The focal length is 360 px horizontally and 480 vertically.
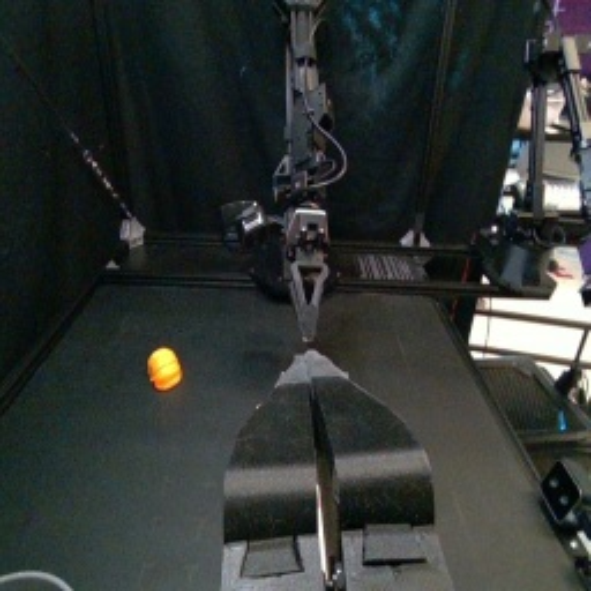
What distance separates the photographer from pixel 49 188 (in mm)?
742

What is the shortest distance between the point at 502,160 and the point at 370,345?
1.992 ft

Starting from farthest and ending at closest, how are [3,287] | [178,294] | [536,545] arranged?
[178,294]
[3,287]
[536,545]

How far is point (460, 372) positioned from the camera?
2.127ft

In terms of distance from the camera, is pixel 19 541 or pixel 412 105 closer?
pixel 19 541

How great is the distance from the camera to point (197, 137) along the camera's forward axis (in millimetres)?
993

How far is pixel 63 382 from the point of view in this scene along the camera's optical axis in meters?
0.64

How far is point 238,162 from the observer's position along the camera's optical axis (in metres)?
1.02

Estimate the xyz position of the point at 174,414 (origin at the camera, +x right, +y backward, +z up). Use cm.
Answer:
(-19.4, -57.7, -14.3)

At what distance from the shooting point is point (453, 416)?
0.57 meters

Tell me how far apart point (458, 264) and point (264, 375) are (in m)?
0.71

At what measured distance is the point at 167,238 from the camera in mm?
1054

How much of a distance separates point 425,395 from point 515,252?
0.41m

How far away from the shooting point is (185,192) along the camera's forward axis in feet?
3.45

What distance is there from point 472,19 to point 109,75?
3.040ft

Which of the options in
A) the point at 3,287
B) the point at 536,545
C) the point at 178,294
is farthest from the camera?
the point at 178,294

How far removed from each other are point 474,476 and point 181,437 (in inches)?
16.68

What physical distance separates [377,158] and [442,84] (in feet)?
0.69

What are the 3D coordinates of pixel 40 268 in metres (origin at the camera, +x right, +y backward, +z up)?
(-0.511, -0.717, 0.040)

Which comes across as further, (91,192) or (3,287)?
(91,192)

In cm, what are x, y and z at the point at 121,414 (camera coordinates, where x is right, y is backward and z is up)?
(-28.2, -58.1, -14.4)

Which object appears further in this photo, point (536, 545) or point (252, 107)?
point (252, 107)

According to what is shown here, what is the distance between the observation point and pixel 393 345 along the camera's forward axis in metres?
0.71
